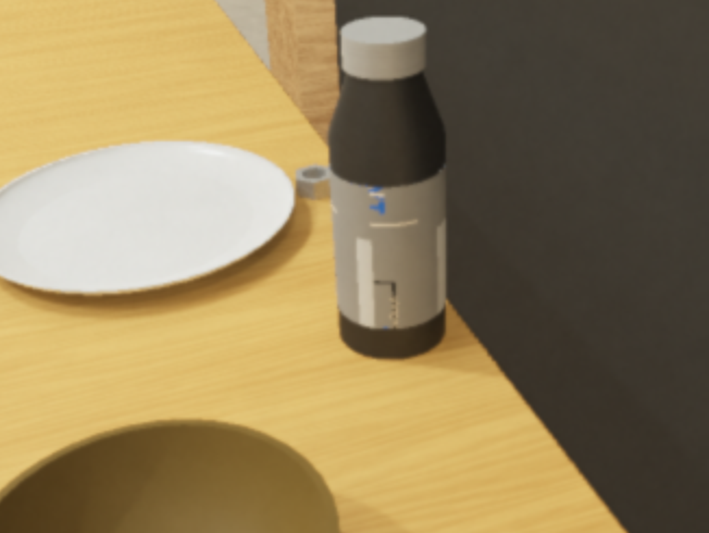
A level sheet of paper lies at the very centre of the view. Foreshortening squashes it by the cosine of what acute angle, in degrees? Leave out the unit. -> 59
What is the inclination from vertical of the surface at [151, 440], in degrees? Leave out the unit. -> 19
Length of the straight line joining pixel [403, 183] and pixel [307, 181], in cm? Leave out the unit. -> 16.2
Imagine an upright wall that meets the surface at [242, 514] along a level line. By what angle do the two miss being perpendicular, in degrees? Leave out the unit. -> 47
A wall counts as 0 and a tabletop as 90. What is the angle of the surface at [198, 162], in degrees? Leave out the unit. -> 69
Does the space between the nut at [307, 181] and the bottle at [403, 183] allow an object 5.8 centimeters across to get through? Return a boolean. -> true
